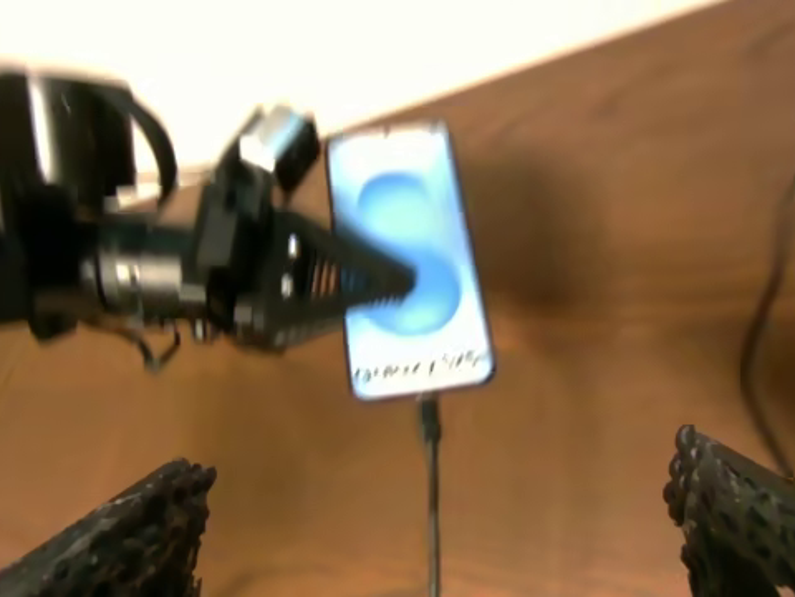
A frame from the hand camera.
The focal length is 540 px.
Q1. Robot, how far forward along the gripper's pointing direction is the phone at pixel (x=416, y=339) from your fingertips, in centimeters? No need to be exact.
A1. 17 centimeters.

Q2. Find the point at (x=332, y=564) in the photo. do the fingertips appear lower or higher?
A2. Higher.

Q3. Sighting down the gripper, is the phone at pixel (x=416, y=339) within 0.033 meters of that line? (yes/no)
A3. No.

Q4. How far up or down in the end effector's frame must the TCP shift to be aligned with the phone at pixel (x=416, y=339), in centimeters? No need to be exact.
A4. Down: 6 centimeters.

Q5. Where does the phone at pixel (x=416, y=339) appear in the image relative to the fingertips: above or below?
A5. Above.

